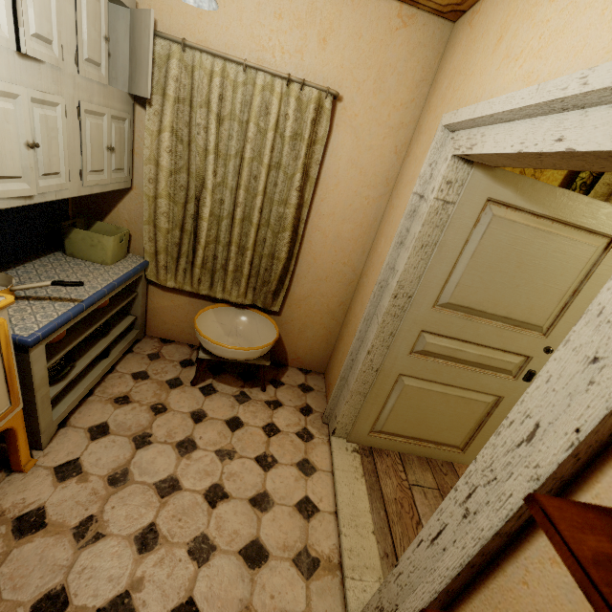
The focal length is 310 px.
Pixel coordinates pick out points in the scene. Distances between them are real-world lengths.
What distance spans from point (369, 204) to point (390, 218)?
0.26 meters

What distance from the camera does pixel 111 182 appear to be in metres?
2.08

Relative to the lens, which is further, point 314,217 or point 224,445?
point 314,217

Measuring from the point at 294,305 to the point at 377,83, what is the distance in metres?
1.81

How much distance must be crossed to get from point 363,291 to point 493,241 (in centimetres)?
102

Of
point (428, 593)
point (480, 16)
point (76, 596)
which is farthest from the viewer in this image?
point (480, 16)

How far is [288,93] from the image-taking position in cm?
205

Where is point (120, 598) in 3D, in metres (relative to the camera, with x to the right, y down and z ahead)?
(-0.82, 1.29, 1.35)

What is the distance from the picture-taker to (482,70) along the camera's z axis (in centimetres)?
149

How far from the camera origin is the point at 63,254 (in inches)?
89.0

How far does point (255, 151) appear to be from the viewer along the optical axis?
7.30ft

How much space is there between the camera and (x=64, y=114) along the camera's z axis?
1552 millimetres

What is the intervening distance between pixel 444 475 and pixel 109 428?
2495mm

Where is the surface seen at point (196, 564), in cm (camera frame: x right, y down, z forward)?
(-55, 129, 153)

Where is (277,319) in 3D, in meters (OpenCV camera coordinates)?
(-0.27, 0.13, 2.92)

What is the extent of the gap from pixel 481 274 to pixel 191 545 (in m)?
2.19

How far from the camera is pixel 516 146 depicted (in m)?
1.10

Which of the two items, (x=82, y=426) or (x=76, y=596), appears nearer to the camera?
(x=76, y=596)

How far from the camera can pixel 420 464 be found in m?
2.47

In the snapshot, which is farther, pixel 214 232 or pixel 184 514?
pixel 214 232

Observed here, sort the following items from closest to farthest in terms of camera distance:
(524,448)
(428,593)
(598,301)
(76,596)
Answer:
(598,301) < (524,448) < (428,593) < (76,596)

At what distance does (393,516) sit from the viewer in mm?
2020

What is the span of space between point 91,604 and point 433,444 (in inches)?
89.9
